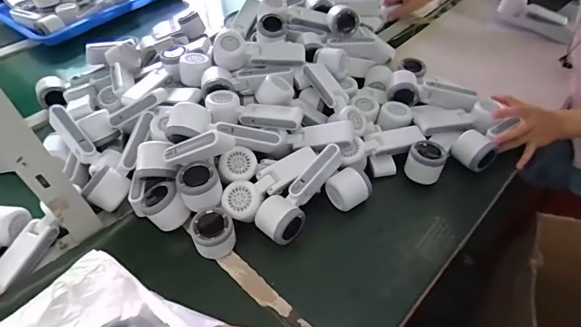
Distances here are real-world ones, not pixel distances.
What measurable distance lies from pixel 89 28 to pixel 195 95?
0.55 metres

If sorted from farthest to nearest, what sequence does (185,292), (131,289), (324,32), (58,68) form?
(58,68) > (324,32) > (185,292) > (131,289)

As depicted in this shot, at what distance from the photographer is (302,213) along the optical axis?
550mm

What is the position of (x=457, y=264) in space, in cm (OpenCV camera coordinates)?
(59.7, 36.0, 133.8)

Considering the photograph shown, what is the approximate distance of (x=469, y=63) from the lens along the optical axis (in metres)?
0.92

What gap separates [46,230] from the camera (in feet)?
1.84

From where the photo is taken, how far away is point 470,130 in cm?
63.0

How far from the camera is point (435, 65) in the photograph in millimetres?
1051

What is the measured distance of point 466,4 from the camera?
0.96 meters

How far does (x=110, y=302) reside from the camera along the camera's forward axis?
1.523ft

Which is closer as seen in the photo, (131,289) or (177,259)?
(131,289)

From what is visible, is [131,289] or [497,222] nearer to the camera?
[131,289]

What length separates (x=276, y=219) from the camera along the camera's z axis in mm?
545

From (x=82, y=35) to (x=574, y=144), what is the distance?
3.960 feet

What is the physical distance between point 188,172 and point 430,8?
830 mm

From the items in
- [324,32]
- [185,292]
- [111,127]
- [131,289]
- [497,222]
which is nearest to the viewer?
[131,289]

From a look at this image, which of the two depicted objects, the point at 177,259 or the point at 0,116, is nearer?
the point at 0,116

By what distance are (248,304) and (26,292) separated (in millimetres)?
303

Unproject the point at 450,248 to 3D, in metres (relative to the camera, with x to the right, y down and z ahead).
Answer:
(0.236, 0.125, 0.551)

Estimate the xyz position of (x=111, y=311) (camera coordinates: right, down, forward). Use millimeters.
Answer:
(-212, 175, 454)

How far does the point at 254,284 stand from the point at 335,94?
349mm

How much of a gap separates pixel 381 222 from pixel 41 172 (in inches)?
18.39

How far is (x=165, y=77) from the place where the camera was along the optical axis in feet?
2.33
